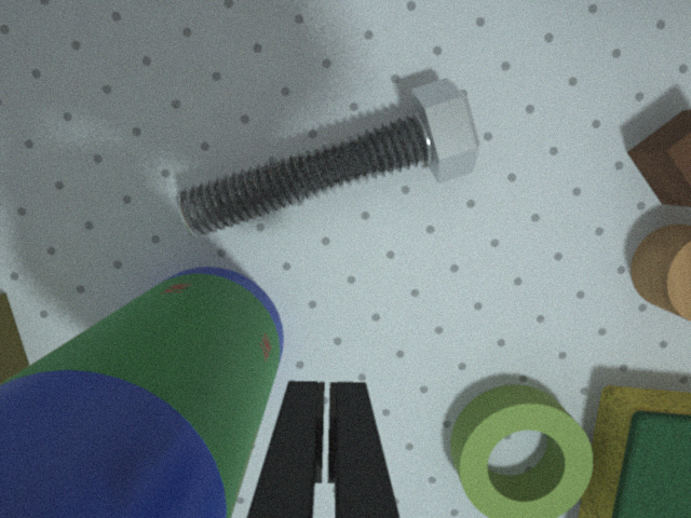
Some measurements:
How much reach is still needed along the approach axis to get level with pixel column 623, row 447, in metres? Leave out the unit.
0.083
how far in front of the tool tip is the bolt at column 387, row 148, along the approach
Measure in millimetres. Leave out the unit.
86
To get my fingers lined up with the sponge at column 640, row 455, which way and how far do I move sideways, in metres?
right: 0.119
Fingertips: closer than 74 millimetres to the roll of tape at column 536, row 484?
no
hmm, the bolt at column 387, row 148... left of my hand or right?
right
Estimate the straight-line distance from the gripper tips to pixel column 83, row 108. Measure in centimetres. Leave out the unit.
16.5
